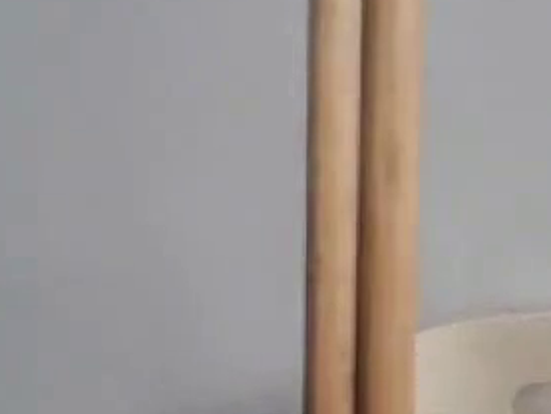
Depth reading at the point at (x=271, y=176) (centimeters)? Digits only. 37
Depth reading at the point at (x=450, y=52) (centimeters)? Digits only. 31
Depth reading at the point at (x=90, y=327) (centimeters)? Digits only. 46
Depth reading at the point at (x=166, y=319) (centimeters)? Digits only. 44
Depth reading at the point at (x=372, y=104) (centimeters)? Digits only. 10
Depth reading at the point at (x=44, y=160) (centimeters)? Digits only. 43
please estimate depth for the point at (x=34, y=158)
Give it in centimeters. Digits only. 43
